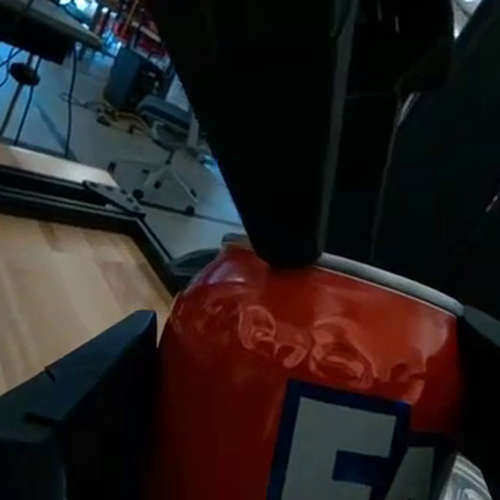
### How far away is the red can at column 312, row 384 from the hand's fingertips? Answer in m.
0.033 m.

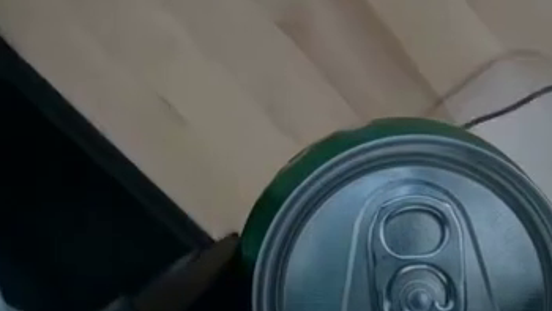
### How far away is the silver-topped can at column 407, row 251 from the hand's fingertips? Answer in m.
0.017 m.

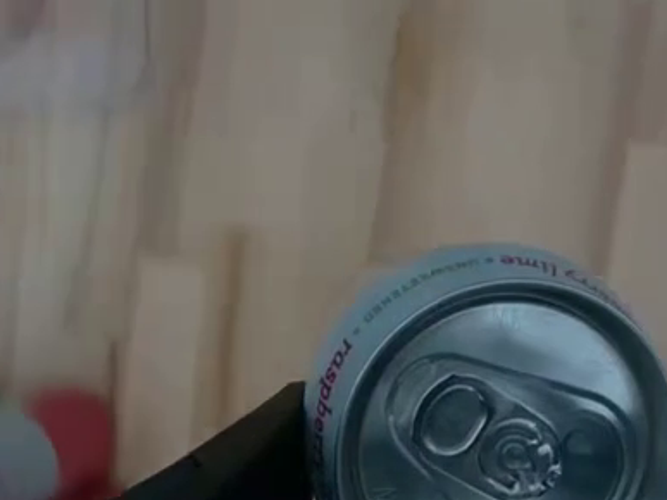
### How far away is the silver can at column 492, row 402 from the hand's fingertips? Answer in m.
0.015 m.

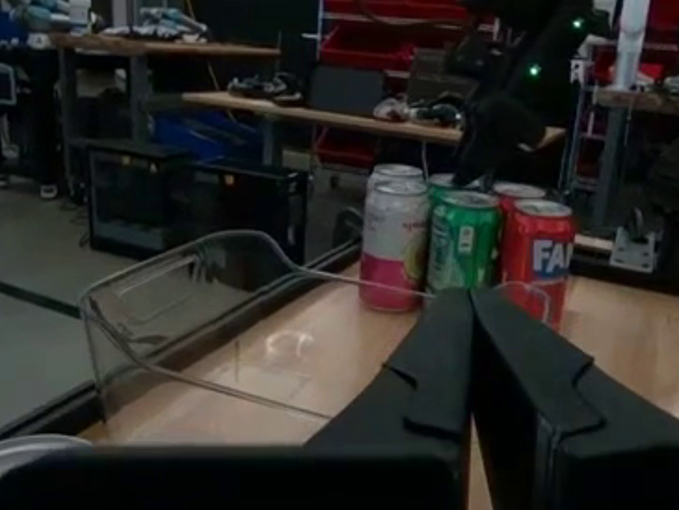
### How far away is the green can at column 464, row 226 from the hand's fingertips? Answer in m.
0.435 m.

